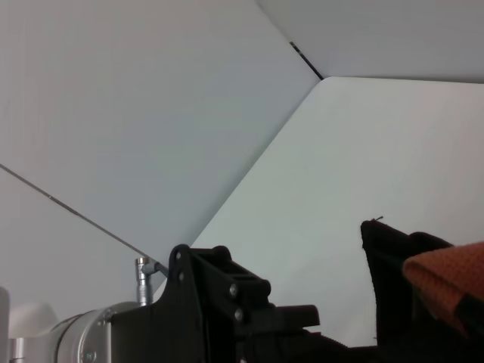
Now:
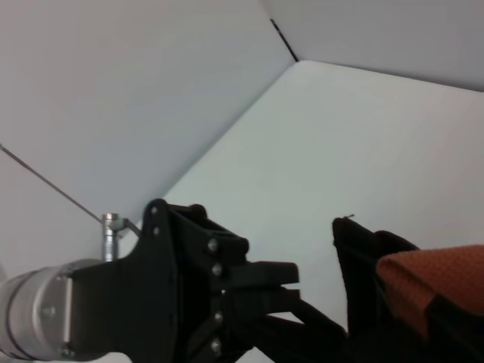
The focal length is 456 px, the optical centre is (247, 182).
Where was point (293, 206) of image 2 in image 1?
[331, 221]
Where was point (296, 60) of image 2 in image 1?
[321, 79]
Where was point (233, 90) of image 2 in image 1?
[261, 115]
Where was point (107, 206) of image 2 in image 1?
[152, 242]
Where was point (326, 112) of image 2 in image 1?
[354, 124]
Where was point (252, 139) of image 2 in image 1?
[285, 160]
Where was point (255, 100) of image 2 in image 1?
[284, 122]
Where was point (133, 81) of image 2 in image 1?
[164, 119]
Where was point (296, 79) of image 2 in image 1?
[321, 97]
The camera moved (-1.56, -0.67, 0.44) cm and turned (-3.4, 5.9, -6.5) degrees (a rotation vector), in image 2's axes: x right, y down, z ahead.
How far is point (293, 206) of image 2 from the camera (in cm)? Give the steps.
Match in image 1: (331, 221)
Lens distortion: small
With the camera's turn undone = (331, 221) rotated by (3.4, -5.9, 6.5) degrees = (280, 200)
Disparity in x = 280 - 293 = -13 px
Pixels from centre = 280 - 247 = 33 px
Depth = (focal length * move right - pixels from centre * move ahead) / disparity = (456 * (-1.56) - 33 * 0.44) / (-13) = (-711.36 - 14.52) / (-13) = -725.88 / (-13) = 55.8 cm
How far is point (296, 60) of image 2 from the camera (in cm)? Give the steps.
Match in image 1: (321, 79)
Lens distortion: small
With the camera's turn undone = (321, 79) rotated by (3.4, -5.9, 6.5) degrees = (287, 58)
Disparity in x = 287 - 296 = -9 px, too small to triangulate
Estimated depth: about 76.6 cm
